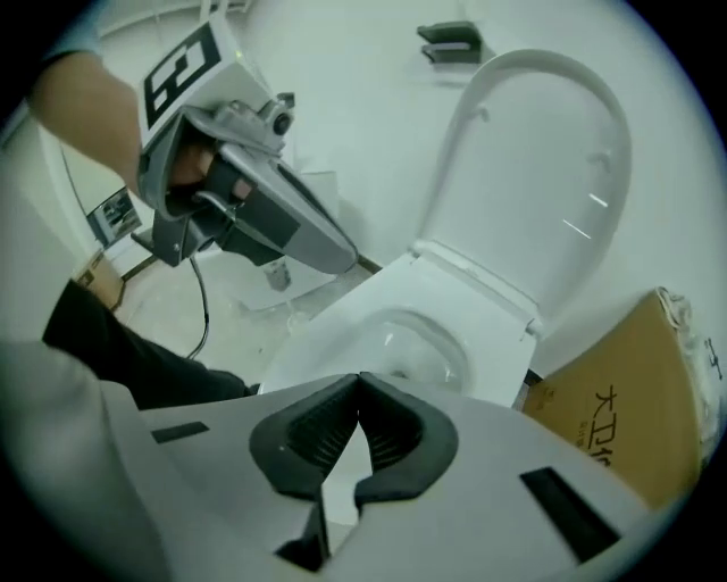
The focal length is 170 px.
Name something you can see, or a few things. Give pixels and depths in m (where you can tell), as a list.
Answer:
- large cardboard box (636, 399)
- bowl (409, 347): 0.453 m

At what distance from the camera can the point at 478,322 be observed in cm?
29.9

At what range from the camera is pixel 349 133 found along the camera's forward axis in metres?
0.659

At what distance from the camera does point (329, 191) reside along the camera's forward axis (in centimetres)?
66.2

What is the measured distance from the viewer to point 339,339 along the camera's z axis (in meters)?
0.317

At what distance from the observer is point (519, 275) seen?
0.978ft

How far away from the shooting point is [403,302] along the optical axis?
0.362 metres

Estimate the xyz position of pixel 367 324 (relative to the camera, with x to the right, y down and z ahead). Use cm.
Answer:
(1.3, 7.7, 36.3)

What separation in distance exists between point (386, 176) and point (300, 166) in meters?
0.361

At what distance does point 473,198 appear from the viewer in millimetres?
313

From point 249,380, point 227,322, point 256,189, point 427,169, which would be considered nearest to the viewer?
point 256,189

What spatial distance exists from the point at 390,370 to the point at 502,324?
31.9 centimetres

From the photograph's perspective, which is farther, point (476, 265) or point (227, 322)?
point (227, 322)

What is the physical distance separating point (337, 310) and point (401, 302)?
135 millimetres

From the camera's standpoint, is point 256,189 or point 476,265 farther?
point 476,265

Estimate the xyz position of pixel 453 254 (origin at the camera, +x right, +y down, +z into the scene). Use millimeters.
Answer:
(229, -85, 392)

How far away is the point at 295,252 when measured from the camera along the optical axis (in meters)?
0.084

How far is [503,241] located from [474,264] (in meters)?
0.086
